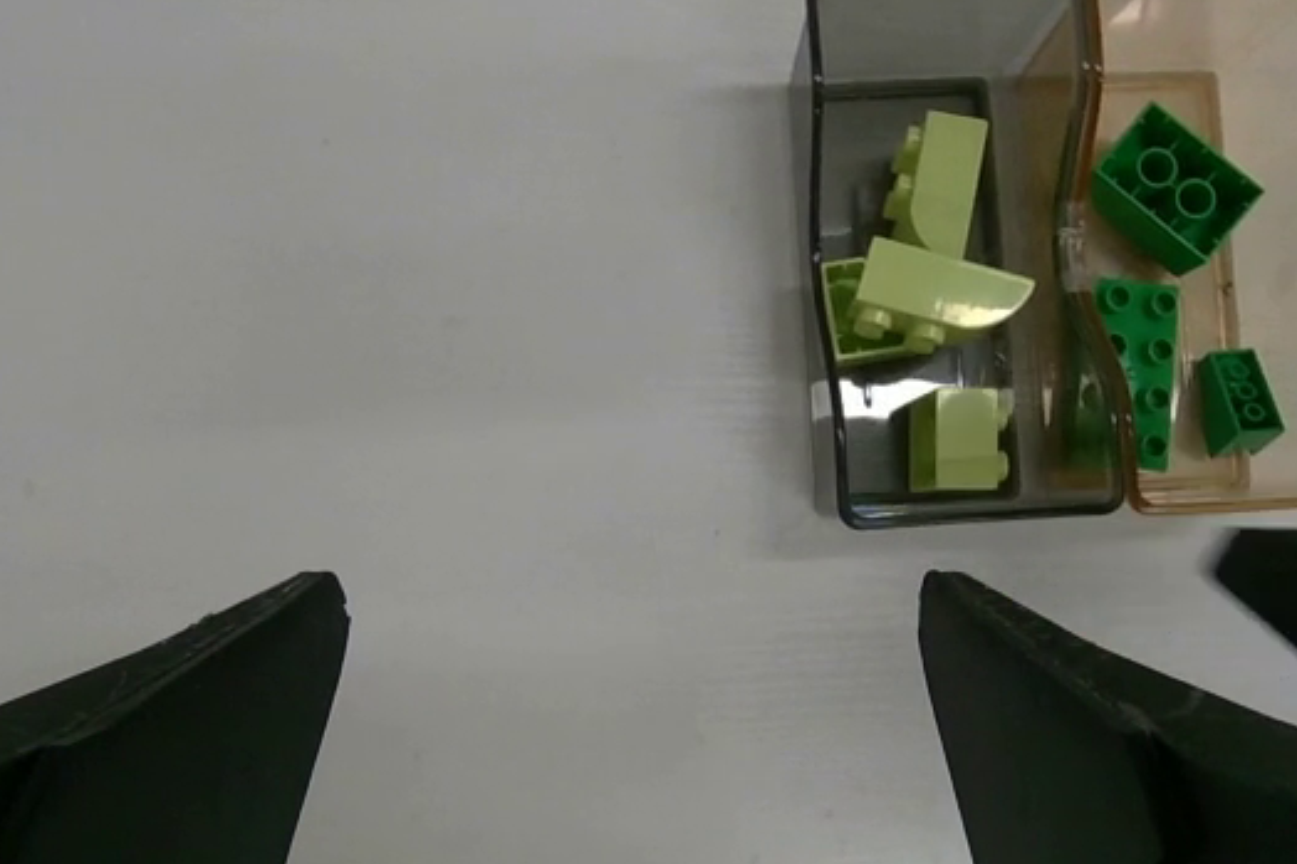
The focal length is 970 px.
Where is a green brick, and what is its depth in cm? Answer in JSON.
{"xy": [929, 206], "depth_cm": 30.1}
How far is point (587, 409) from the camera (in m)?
0.330
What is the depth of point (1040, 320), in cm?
31.6
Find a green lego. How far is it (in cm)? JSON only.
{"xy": [1169, 194], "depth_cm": 31.5}
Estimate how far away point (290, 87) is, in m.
0.334
